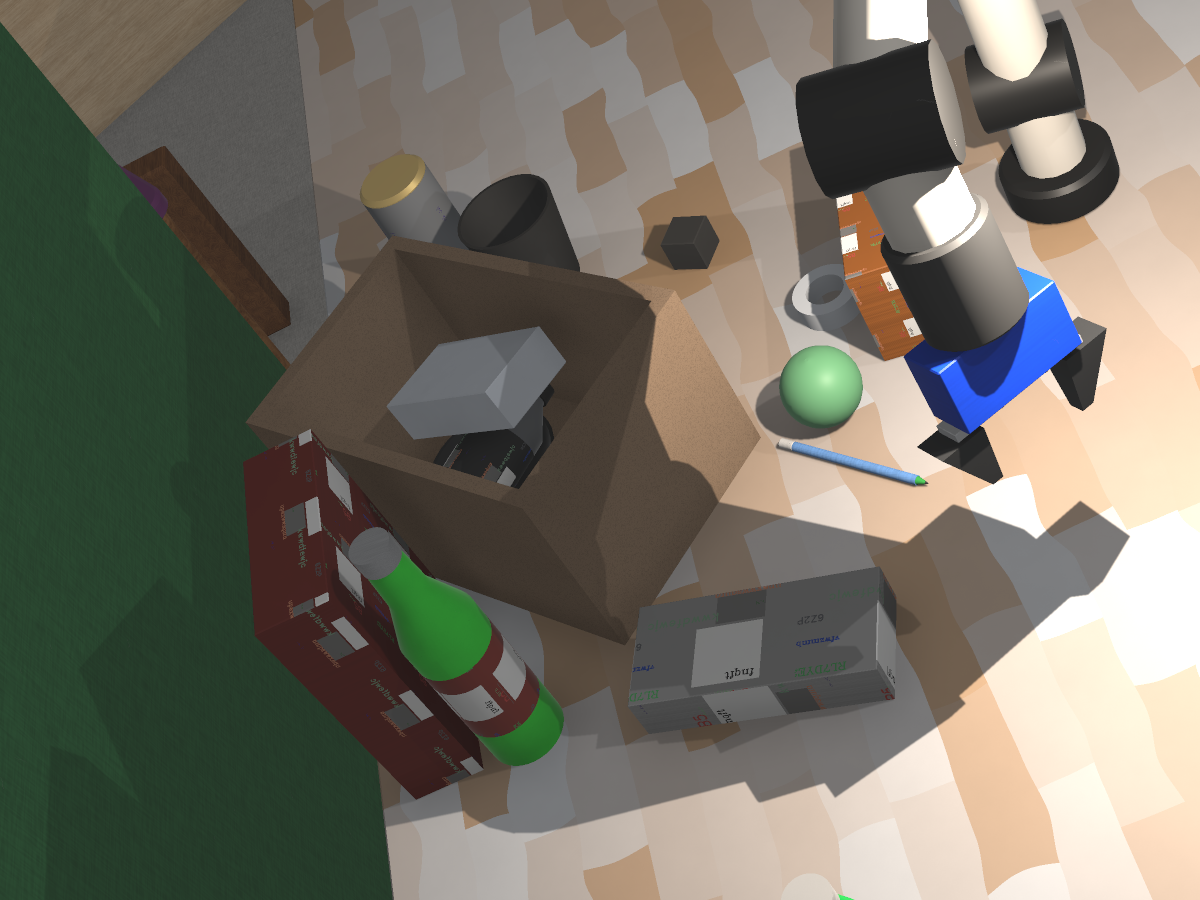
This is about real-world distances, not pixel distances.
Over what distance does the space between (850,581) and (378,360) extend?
1.514 ft

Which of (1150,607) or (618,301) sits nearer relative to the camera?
(1150,607)

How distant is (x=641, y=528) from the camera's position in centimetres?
139.5

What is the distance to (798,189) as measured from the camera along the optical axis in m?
1.648

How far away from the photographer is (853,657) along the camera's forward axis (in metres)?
1.265

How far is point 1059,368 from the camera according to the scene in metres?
1.131

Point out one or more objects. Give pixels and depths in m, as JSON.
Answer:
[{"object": "block", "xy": [690, 242], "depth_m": 1.613}, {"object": "cup", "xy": [512, 217], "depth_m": 1.709}]

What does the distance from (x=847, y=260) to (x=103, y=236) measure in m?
1.195

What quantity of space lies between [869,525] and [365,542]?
37.1 centimetres

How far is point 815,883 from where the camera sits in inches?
41.28

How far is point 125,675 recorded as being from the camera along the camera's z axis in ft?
6.160

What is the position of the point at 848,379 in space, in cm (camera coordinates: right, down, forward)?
(18.3, -5.2, 141.8)

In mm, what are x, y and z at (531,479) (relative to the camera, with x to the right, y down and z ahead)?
(-47, 20, 1308)

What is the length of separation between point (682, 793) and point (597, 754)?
80 millimetres

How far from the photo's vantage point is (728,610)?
1.336 metres

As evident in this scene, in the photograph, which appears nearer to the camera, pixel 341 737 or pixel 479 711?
pixel 479 711

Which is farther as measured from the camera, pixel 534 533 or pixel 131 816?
pixel 131 816

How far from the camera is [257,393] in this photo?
2.590 meters
